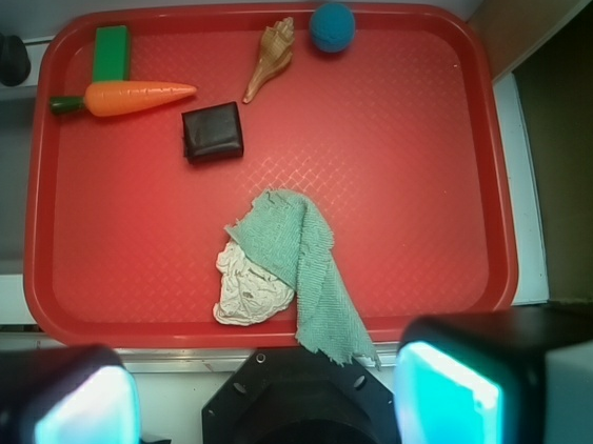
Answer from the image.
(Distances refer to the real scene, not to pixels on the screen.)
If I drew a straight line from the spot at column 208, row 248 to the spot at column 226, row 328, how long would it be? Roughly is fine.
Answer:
6 cm
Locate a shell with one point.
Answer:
column 270, row 57
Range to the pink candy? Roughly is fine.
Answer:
not found
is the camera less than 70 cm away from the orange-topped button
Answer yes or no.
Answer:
orange-topped button not found
